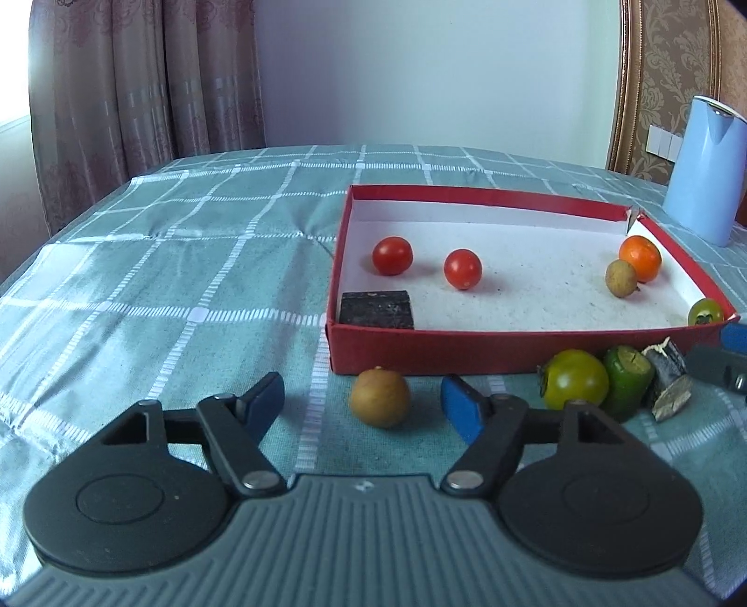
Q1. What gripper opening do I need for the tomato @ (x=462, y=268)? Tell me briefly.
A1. The tomato @ (x=462, y=268) is approximately 2.6 centimetres in width.

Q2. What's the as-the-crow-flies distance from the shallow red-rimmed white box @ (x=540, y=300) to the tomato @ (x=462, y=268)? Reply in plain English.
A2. Straight-line distance, the shallow red-rimmed white box @ (x=540, y=300) to the tomato @ (x=462, y=268): 6.3 centimetres.

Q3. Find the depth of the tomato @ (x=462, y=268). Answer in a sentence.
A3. The distance from the camera to the tomato @ (x=462, y=268) comes out to 21.9 centimetres.

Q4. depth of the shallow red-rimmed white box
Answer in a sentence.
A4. The estimated depth of the shallow red-rimmed white box from the camera is 22.2 centimetres.

